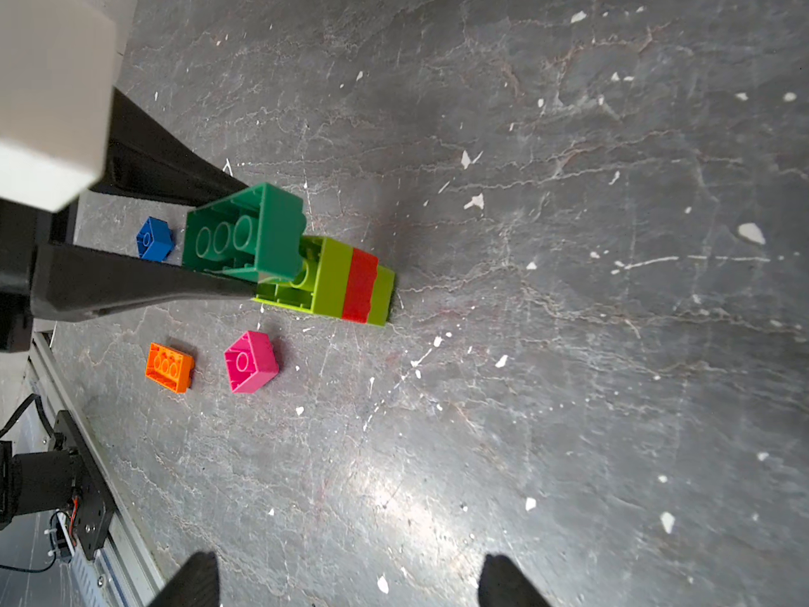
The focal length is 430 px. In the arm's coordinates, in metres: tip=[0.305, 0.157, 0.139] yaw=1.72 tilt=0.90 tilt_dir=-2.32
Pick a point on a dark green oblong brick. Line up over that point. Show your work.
Dark green oblong brick: pixel (246, 234)
Going straight down, the gripper lands at: (534, 496)
Offset right in the picture ≈ -0.070 m
Offset up in the picture ≈ 0.099 m
Picture right, in the arm's axes = (cos(yaw), sin(yaw)) = (cos(1.72), sin(1.72)) = (-0.149, 0.989)
Picture up, in the arm's axes = (-sin(yaw), cos(yaw)) = (-0.989, -0.149)
Move = offset right * picture right + offset up * picture up = -0.070 * (-0.149, 0.989) + 0.099 * (-0.989, -0.149) = (-0.087, -0.084) m
Goal = tip + move = (0.305, 0.157) + (-0.087, -0.084) = (0.218, 0.073) m
Distance to move = sqrt((-0.087)^2 + (-0.084)^2) = 0.121 m
Lined up to begin with (within 0.02 m)? 0.121 >= 0.02, so no
